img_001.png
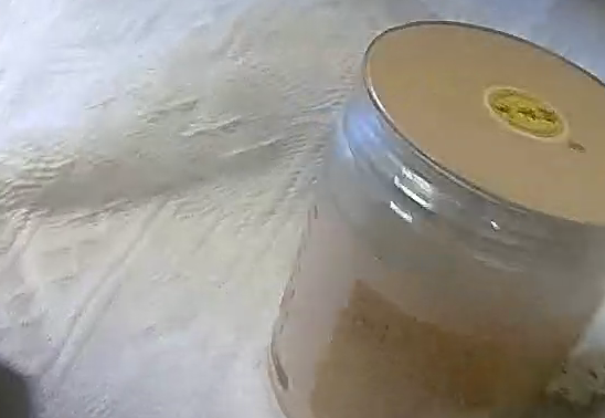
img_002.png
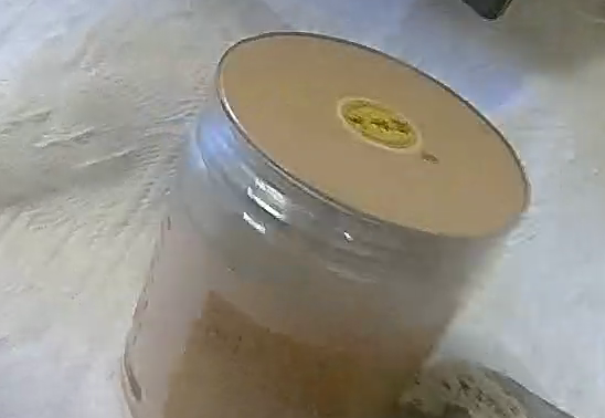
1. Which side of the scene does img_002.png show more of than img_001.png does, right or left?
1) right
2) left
1
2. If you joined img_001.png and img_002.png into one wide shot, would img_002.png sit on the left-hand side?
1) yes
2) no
2
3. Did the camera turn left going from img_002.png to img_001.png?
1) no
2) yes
2
